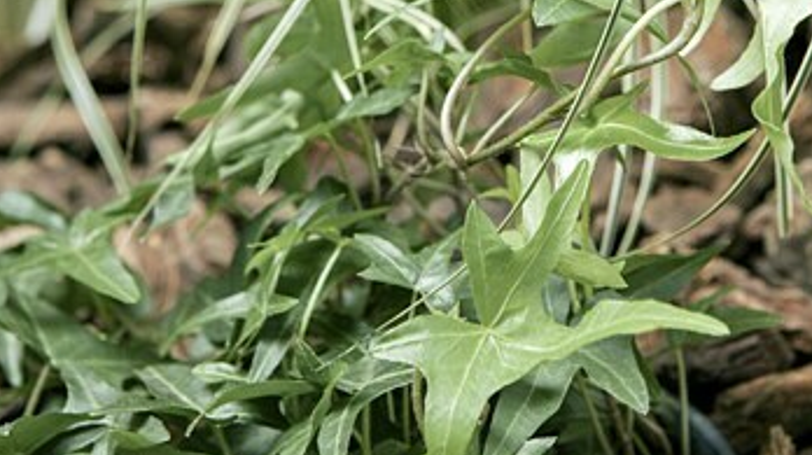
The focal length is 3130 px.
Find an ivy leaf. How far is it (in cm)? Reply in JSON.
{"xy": [509, 360], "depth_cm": 54.7}
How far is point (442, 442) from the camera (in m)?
0.54
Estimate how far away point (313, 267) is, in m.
0.64
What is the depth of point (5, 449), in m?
0.60
